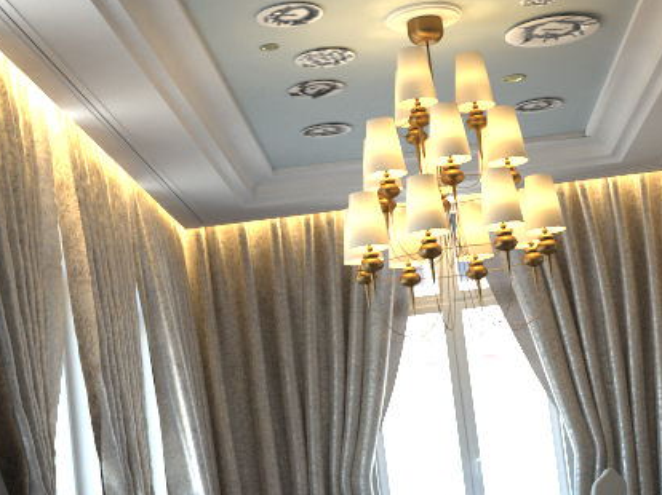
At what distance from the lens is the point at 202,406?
43.8 ft

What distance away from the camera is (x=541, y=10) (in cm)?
945

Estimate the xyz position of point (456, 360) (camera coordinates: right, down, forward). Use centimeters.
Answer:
(127, 114, 1420)

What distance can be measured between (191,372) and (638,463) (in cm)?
434

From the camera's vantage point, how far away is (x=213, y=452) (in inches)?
534

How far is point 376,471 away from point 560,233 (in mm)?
2993

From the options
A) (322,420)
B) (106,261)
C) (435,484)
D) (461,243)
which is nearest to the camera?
(461,243)

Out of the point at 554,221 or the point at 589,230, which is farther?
the point at 589,230

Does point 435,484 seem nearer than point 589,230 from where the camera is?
No

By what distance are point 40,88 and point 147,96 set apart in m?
0.74

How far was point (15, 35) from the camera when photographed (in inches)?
320

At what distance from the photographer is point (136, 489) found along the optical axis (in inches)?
411

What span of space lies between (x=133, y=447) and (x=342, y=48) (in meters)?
3.27

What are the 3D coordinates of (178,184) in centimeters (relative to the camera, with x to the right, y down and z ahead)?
(-129, -53, 1219)

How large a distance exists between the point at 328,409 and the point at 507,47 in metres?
4.95

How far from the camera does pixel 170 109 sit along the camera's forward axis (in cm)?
992

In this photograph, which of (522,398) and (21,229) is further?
(522,398)

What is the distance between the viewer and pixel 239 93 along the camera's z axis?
1063 cm

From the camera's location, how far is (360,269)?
918 centimetres

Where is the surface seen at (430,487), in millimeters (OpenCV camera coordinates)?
(1444, 3477, 20342)

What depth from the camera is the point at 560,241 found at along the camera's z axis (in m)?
14.1

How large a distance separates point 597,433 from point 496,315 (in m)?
7.31

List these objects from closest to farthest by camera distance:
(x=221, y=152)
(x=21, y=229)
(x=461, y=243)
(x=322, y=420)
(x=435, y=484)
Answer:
(x=21, y=229), (x=461, y=243), (x=221, y=152), (x=322, y=420), (x=435, y=484)
